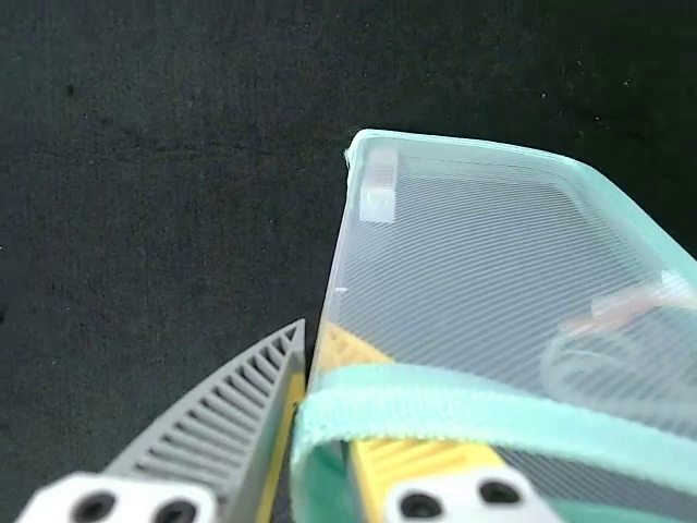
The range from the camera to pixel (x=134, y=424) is 30.7cm.
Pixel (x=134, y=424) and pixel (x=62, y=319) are 8.3cm apart.
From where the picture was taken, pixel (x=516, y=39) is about 29.0cm away.
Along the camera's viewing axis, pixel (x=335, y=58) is 30.7cm out.
